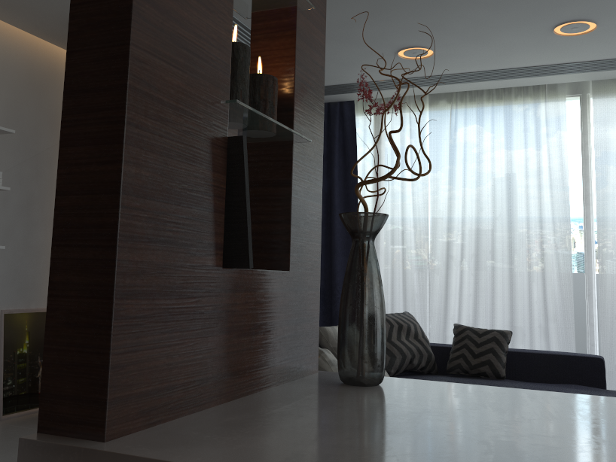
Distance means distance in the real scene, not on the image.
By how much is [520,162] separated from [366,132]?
4.40 feet

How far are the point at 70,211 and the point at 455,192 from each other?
5.00m

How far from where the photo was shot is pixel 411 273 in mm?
5731

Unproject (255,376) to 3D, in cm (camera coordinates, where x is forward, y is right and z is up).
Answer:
(121, -9, -26)

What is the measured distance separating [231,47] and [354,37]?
340cm

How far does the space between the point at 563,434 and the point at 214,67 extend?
76 centimetres

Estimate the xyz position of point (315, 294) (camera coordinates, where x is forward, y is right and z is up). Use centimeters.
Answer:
(148, 2, -14)

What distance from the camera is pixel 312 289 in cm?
146

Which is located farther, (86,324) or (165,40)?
(165,40)

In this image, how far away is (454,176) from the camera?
559cm

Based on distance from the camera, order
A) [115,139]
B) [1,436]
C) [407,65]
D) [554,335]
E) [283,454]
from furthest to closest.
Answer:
[554,335] → [407,65] → [1,436] → [115,139] → [283,454]

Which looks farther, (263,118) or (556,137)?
(556,137)

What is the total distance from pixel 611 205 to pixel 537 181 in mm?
566

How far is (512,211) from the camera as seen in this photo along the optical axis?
5402 millimetres

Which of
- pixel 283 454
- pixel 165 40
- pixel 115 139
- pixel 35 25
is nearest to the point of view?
pixel 283 454

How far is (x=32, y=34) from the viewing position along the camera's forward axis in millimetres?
4384

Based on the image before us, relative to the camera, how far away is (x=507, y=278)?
5.41 metres

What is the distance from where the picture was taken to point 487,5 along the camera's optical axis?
3.79 metres

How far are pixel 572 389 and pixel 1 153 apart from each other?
3.98 metres

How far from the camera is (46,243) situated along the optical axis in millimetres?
4723

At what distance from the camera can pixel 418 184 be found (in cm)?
576

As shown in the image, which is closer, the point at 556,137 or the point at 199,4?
the point at 199,4

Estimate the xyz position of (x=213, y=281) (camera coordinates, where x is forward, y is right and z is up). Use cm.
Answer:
(107, -15, -8)
